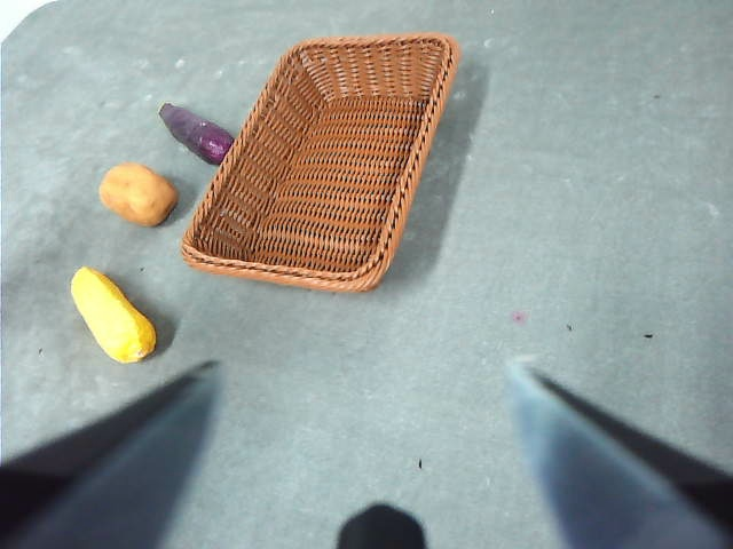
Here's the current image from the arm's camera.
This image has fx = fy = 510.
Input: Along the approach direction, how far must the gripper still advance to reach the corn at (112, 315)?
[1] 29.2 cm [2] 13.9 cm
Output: [1] 29.2 cm
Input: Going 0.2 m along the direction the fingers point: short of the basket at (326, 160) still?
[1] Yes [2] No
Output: [1] Yes
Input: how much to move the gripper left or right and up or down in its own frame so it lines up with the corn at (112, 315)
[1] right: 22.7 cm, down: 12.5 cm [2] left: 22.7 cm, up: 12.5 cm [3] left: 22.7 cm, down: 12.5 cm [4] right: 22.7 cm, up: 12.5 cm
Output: [3] left: 22.7 cm, down: 12.5 cm
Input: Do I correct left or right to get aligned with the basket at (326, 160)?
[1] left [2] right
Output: [1] left
